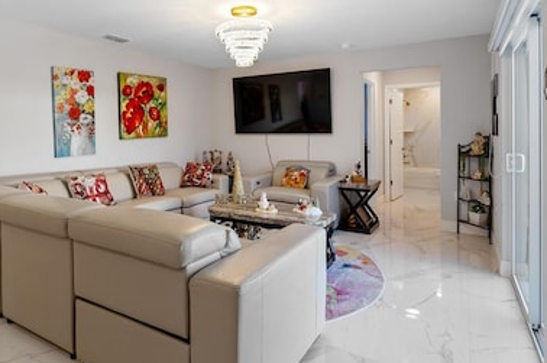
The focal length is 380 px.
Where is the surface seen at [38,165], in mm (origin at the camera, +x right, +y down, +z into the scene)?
(-2500, -172, 3813)

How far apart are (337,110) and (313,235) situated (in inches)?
142

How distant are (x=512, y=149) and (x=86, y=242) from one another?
9.84 feet

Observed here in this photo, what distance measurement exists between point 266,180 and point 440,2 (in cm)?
311

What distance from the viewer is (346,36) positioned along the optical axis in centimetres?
438

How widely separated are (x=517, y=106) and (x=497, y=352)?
1.68m

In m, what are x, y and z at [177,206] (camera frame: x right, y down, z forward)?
(-1.17, 0.28, 4.51)

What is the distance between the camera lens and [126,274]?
1687 mm

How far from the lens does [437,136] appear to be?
10087 millimetres

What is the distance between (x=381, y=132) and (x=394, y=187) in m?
1.07

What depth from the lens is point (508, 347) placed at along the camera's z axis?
2.42 meters

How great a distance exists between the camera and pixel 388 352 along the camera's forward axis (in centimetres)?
231

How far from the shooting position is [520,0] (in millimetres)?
2039

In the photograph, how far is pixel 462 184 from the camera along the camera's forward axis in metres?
4.80

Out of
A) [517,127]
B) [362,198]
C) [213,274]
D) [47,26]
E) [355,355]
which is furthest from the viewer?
[362,198]

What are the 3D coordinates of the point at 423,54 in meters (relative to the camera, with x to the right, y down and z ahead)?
(1.81, -1.59, 4.78)

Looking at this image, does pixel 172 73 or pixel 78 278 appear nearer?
pixel 78 278

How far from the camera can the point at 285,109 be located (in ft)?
18.7

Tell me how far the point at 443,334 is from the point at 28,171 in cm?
387

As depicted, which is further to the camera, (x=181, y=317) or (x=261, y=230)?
(x=261, y=230)

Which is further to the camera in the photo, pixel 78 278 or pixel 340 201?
pixel 340 201

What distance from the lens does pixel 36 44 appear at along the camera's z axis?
144 inches

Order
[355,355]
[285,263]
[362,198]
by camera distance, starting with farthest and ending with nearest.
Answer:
1. [362,198]
2. [355,355]
3. [285,263]
